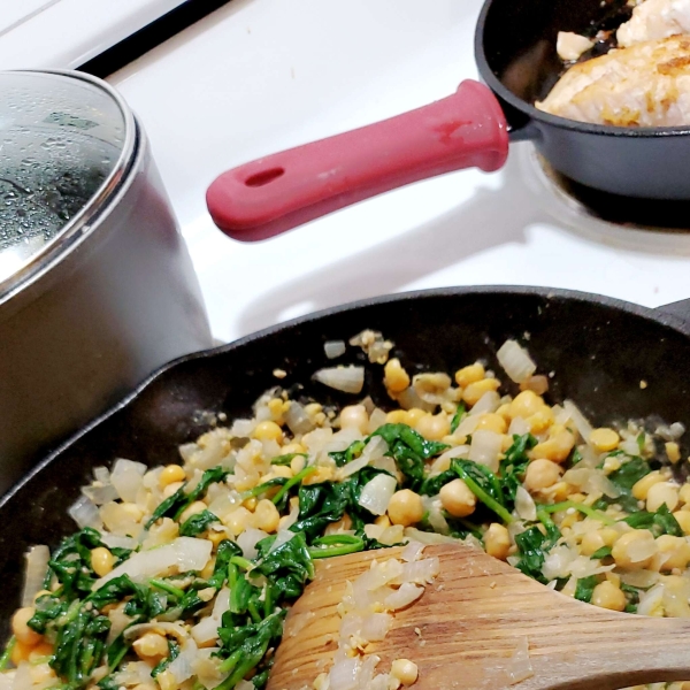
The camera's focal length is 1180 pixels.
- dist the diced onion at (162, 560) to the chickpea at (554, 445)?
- 134 millimetres.
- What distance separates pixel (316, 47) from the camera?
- 516 millimetres.
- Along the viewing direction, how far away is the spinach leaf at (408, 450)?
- 400 millimetres.
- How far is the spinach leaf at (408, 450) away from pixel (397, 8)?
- 221 millimetres.
